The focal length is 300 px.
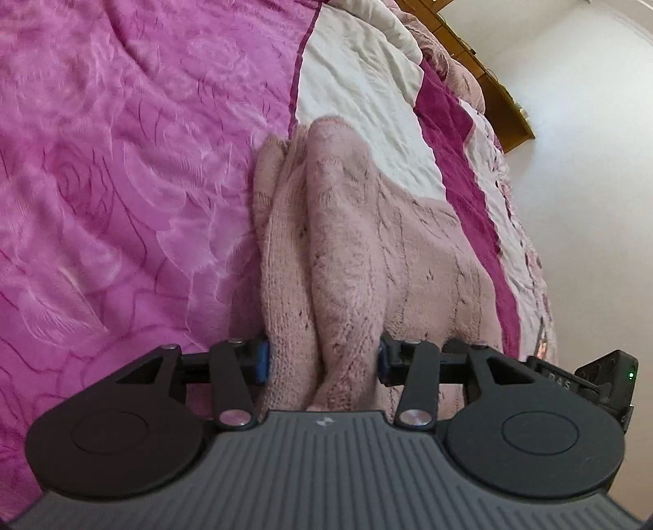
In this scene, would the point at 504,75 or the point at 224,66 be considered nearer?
the point at 224,66

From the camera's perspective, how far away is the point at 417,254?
0.214 metres

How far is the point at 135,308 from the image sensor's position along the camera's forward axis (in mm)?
119

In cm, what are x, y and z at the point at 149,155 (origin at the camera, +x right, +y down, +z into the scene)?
(-10.4, -5.8, 15.1)

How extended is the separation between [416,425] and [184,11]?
386 mm

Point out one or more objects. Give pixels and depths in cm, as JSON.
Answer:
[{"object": "bed", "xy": [122, 183], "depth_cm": 13.3}]

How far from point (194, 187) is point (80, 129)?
84 mm

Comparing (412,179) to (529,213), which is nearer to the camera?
(412,179)

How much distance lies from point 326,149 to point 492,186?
0.654 m

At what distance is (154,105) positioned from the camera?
16.5 centimetres

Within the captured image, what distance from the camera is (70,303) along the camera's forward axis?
0.096m

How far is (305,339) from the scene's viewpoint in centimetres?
13.0

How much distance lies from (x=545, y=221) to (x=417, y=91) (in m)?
1.587

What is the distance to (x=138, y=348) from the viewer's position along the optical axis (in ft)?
0.371

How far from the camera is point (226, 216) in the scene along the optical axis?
0.569ft

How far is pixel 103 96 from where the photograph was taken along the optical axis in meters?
0.136

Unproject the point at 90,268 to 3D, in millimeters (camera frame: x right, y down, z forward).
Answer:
(-108, 6, 108)

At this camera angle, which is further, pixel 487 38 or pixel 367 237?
pixel 487 38
